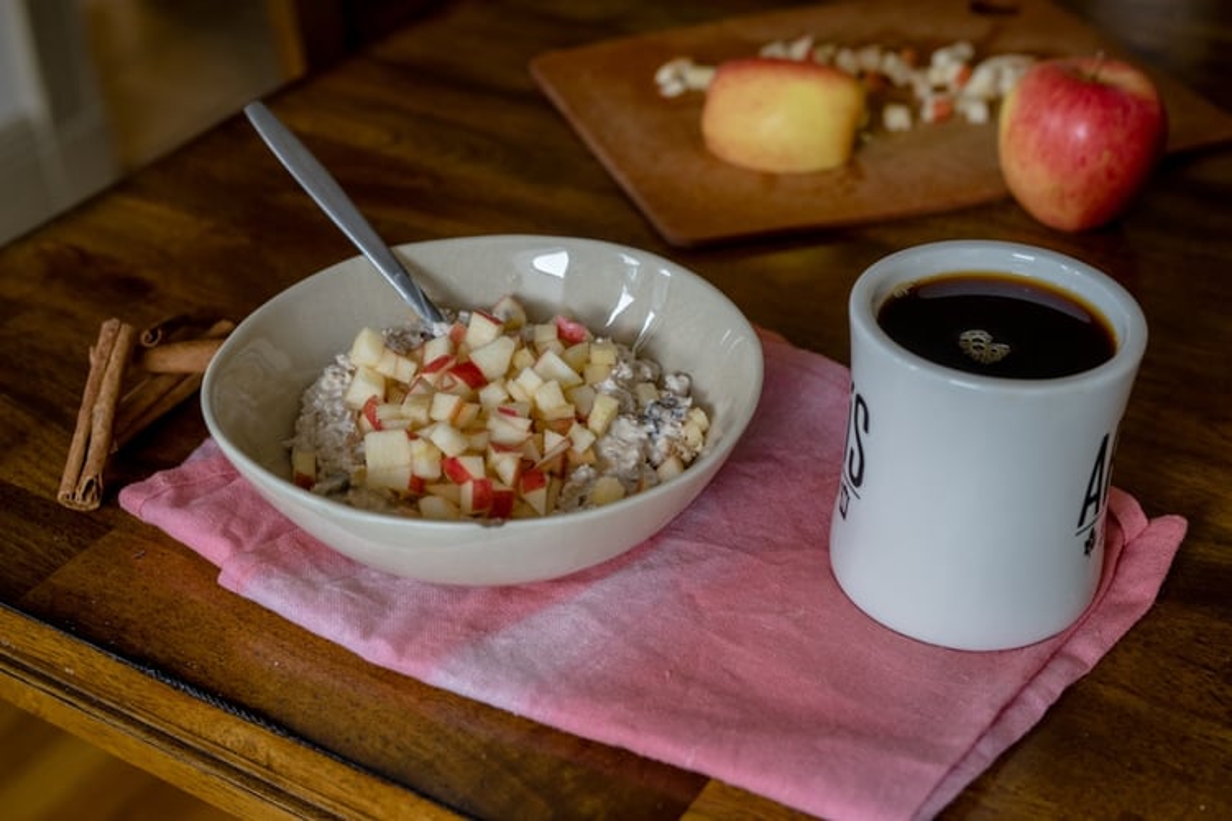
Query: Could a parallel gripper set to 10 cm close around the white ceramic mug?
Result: yep
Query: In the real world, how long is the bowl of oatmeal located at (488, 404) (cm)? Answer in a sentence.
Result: I make the bowl of oatmeal located at (488, 404) about 17.0 cm.
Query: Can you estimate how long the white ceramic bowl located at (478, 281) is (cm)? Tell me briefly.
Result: Roughly 17.5 cm at its longest.
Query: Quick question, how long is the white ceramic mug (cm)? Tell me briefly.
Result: Around 11.1 cm long.
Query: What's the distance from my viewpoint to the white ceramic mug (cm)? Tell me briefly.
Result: 54.9 cm.
